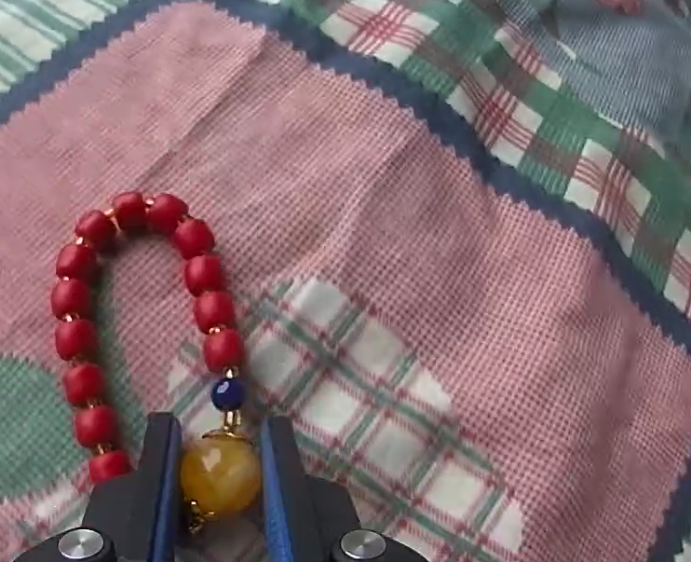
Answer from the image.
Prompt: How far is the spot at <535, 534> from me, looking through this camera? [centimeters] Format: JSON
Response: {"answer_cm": 12.3}

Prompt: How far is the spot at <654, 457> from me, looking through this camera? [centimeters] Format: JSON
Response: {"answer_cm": 14.7}

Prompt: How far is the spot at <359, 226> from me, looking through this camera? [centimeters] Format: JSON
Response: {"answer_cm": 15.2}

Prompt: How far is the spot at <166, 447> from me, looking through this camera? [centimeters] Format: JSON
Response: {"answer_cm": 10.1}

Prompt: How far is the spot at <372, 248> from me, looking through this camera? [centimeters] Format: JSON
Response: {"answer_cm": 15.1}

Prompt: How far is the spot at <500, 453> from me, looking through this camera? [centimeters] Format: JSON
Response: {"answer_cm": 13.3}

